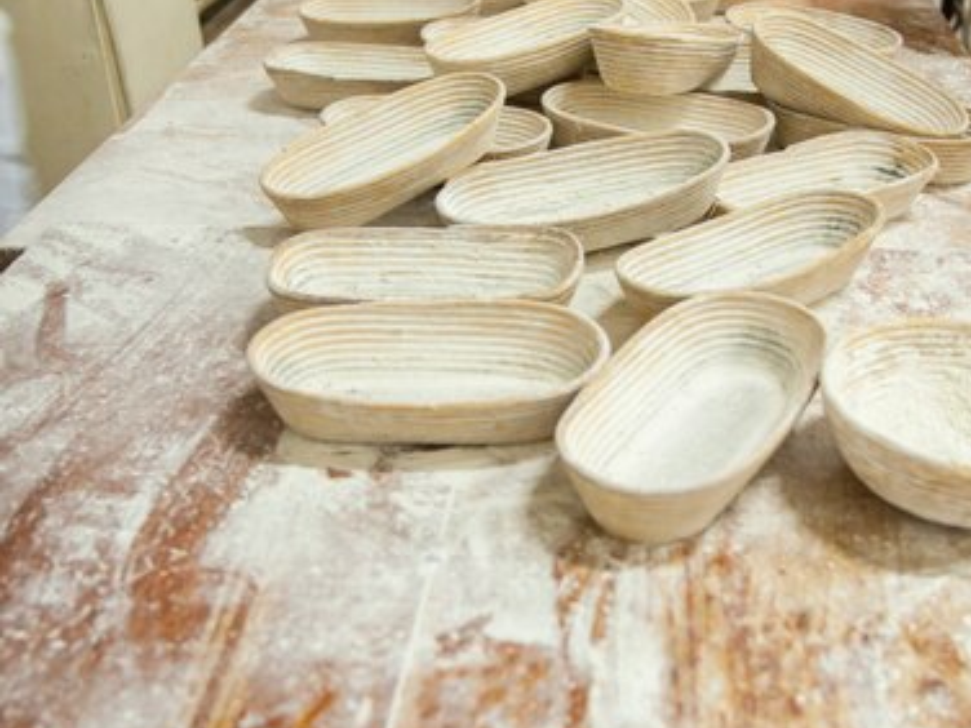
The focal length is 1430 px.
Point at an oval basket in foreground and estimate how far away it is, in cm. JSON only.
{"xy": [427, 370], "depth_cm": 120.5}
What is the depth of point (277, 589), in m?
1.058
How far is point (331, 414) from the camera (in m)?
1.129
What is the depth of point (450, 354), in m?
1.209
